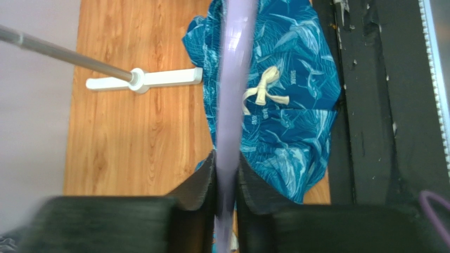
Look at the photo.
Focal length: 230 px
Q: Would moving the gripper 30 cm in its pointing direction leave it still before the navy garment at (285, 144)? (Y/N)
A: N
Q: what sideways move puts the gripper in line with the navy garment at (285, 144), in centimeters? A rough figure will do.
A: Something like 9 cm to the right.
